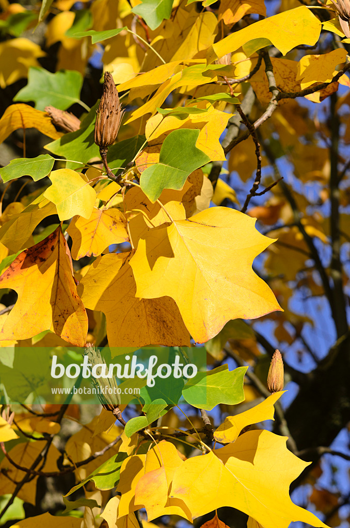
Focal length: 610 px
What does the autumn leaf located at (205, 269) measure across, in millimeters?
about 114 millimeters
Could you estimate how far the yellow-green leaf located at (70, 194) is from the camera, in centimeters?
about 48.3 centimeters
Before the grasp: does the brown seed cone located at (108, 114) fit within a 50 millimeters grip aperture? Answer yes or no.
yes
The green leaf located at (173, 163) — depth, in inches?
about 19.0 inches
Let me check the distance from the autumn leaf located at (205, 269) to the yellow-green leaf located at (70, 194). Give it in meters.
about 0.123 meters
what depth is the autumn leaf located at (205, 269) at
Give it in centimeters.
about 49.1 centimeters
